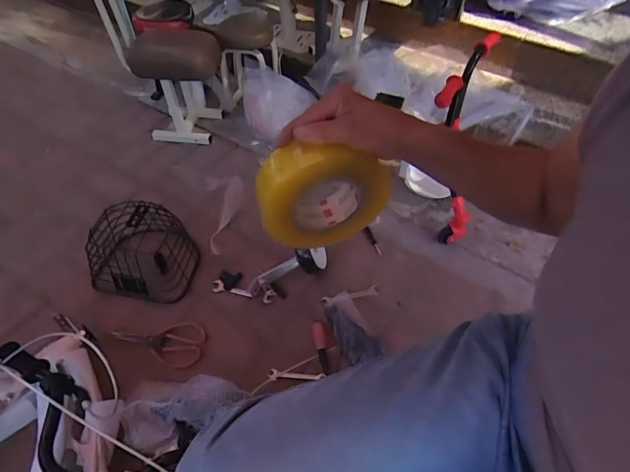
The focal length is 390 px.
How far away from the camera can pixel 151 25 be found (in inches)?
48.03

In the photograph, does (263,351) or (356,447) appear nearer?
(356,447)

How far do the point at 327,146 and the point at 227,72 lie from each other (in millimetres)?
1076

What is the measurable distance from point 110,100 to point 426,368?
1.454 m

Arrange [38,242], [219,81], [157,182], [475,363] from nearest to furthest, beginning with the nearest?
1. [475,363]
2. [38,242]
3. [157,182]
4. [219,81]

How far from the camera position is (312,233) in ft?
1.530

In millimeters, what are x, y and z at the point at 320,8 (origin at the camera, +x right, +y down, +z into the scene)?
(19, -760, 1308)

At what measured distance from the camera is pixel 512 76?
4.230ft

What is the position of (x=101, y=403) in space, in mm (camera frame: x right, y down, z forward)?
(-384, 302, 705)

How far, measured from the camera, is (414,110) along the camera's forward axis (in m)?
1.141

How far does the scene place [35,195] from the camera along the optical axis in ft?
3.756

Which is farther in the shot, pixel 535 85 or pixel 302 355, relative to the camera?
pixel 535 85

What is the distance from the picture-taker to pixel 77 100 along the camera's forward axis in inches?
54.61

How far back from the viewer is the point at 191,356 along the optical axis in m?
0.852

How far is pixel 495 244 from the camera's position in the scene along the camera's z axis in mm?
1044

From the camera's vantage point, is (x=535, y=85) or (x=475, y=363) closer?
(x=475, y=363)

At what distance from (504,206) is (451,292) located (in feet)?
1.841

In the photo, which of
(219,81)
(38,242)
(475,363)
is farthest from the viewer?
(219,81)

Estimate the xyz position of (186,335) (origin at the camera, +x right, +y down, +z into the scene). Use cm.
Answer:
(-28.6, 22.1, 87.1)

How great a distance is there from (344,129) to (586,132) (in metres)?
0.199

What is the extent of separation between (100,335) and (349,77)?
3.405ft

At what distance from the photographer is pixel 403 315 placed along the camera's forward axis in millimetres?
937

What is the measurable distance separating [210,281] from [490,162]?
0.739 m
